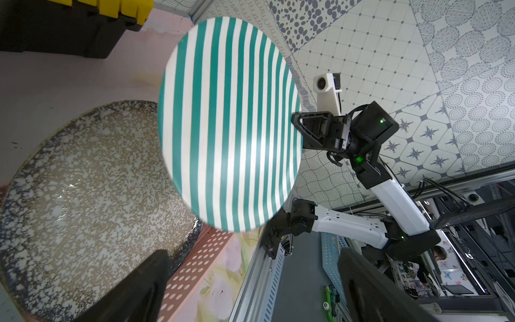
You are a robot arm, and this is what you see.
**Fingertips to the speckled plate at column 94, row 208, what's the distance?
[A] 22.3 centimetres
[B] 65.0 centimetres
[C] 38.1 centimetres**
[A]

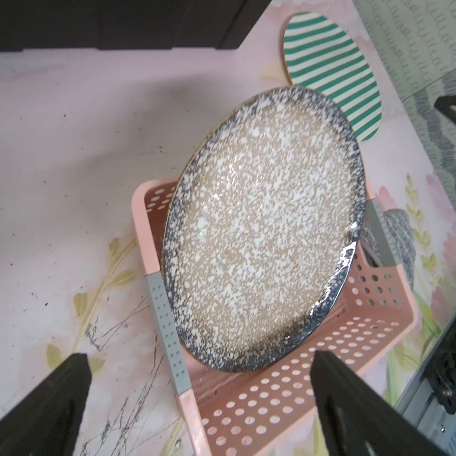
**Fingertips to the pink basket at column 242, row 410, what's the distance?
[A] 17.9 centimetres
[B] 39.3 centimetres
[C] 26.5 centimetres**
[A]

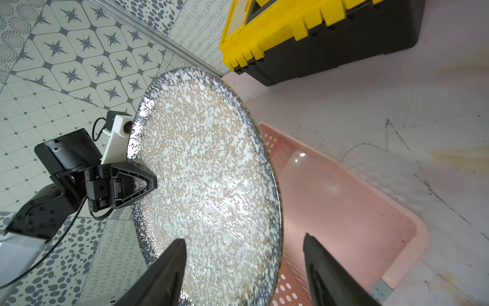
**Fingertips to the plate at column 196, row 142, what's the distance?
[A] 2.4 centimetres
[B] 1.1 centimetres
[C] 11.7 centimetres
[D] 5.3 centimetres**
[C]

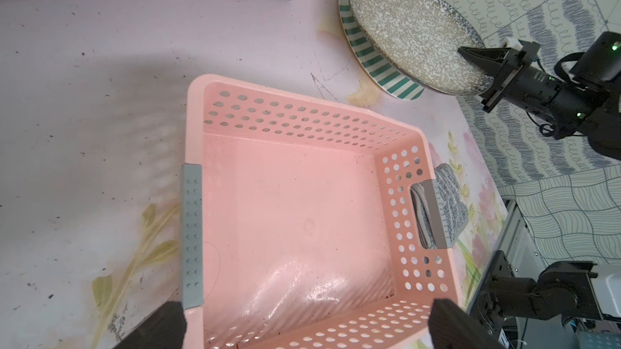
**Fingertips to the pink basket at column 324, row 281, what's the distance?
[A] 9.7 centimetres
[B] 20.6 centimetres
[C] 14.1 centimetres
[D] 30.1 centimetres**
[B]

